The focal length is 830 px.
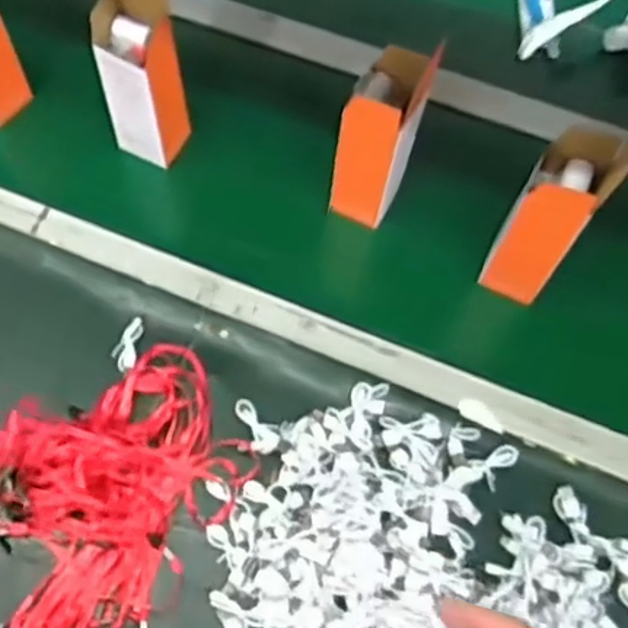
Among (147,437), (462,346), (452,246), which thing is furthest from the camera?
(452,246)

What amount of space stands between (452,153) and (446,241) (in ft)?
0.394

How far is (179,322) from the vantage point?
2.741ft

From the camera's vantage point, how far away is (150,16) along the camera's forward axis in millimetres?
756

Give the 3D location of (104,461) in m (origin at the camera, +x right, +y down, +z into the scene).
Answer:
(-0.187, 0.131, 0.730)

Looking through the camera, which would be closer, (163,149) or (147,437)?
(147,437)

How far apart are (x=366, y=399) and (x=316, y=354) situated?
7.0 centimetres

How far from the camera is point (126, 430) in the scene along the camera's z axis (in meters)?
0.778

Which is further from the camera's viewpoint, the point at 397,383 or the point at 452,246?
the point at 452,246

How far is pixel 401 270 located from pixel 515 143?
24.8 centimetres

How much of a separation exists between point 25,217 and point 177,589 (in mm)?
423

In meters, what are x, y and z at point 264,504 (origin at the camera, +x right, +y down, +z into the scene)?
(-0.046, 0.173, 0.759)

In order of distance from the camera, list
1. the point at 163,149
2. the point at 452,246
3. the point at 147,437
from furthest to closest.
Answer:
the point at 452,246 > the point at 163,149 > the point at 147,437

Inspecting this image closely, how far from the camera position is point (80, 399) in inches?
31.19

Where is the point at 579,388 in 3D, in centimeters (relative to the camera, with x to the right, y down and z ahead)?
(48.3, 13.5, 158.7)

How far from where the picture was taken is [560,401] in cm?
161.9

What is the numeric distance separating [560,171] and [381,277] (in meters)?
0.475

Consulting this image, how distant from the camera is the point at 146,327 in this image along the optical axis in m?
0.830

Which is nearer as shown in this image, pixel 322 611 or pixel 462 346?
pixel 322 611

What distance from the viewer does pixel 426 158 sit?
1.127 meters

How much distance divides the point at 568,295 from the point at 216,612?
1.074 metres

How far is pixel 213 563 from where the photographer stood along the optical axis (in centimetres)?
73.9

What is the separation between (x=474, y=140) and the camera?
3.537 ft
